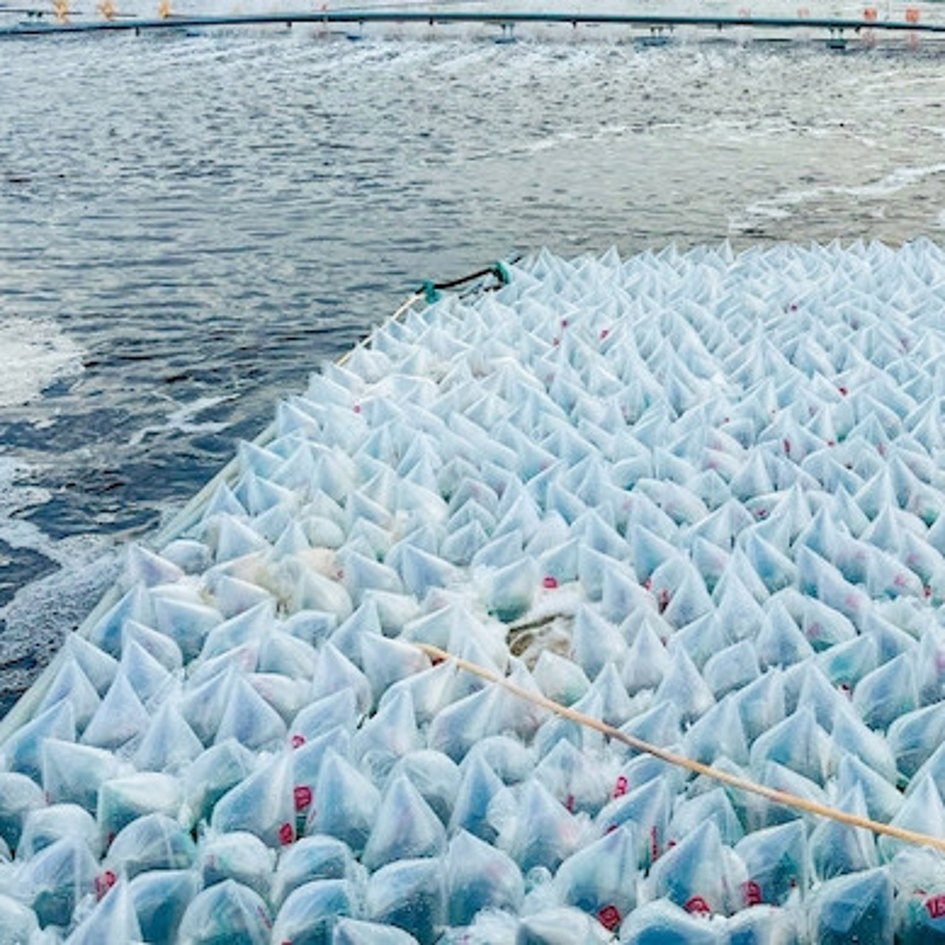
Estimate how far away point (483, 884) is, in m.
4.41
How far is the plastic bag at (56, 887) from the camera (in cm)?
448.0
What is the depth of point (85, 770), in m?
4.95
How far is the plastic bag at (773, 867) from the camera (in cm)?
457.8
